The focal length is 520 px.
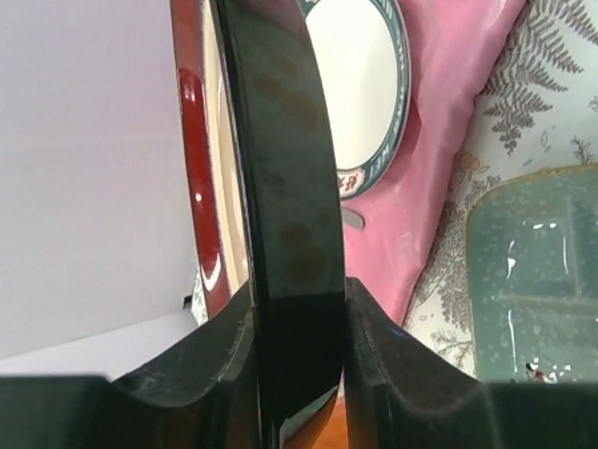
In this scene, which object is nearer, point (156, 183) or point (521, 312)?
point (521, 312)

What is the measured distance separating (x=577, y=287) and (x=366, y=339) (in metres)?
0.225

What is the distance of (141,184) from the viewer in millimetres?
732

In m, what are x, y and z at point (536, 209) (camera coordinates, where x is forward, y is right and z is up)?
(0.285, 0.131, 0.008)

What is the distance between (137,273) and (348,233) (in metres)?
0.480

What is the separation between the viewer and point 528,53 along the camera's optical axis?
0.303 metres

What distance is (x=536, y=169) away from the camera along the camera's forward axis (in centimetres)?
31.1

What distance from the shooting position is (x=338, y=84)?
44.2 cm

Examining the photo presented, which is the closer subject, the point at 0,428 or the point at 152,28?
the point at 0,428

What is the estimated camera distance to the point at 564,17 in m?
0.280

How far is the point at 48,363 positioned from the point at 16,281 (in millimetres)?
167

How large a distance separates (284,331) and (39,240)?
694 mm

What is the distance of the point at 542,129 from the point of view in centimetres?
30.2

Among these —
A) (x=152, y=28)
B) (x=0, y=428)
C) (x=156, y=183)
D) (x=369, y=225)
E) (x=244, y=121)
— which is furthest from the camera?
(x=156, y=183)

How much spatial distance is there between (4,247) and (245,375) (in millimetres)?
704

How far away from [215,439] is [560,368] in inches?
10.99

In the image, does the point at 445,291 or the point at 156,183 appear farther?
the point at 156,183

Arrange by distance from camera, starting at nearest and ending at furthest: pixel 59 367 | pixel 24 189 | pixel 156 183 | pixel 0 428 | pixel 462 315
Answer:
pixel 0 428, pixel 462 315, pixel 24 189, pixel 156 183, pixel 59 367

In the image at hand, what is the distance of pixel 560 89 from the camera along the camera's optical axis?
289mm

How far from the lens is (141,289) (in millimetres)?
872

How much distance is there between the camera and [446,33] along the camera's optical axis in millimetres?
334

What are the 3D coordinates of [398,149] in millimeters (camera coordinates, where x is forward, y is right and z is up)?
(391, 75, 56)

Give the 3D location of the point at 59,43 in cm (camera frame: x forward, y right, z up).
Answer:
(55.9, -25.6, 19.3)
